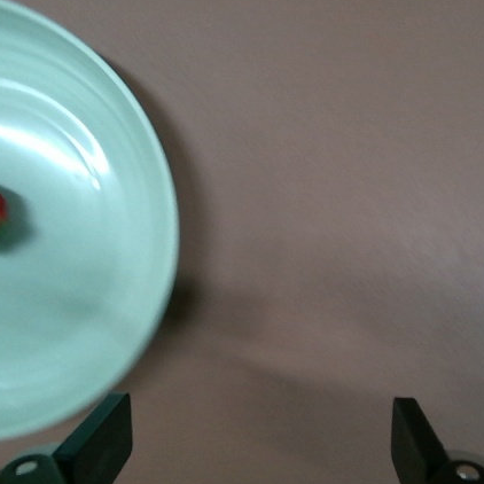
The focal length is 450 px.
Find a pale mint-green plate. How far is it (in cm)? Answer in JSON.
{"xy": [36, 320], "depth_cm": 21.8}
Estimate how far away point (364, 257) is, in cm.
22.8
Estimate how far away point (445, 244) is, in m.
0.23
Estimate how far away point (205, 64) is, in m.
0.22
